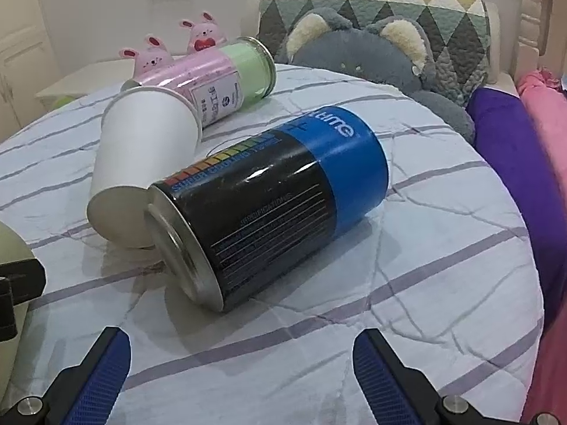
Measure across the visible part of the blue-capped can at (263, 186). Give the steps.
Actual span ≈ 5.9 cm
Edges: (240, 141), (301, 260)
Span in pixels = √((301 − 240)² + (260 − 141)²) = 134 px
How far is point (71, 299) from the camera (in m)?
0.181
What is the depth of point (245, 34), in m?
0.971
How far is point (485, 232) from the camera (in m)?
0.175
